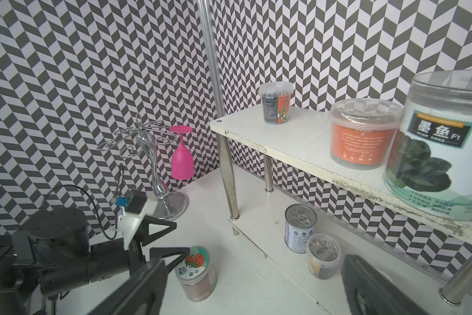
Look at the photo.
The left/right gap between the gripper fingers and the jar at (196, 266) measures 11.1 cm left.
The fingertips would draw even with the jar at (196, 266) after a forward move of 20.7 cm.
In my own camera frame, to point at the jar at (196, 266) I have to go down.
